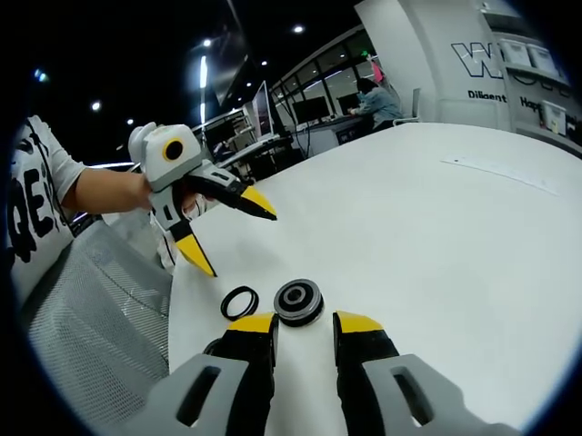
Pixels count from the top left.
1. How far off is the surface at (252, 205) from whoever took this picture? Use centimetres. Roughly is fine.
21cm
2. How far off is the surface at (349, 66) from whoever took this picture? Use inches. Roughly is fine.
104in
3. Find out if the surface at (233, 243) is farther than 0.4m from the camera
no
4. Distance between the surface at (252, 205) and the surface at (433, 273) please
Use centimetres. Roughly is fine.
20cm
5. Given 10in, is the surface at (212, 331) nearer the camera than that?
yes
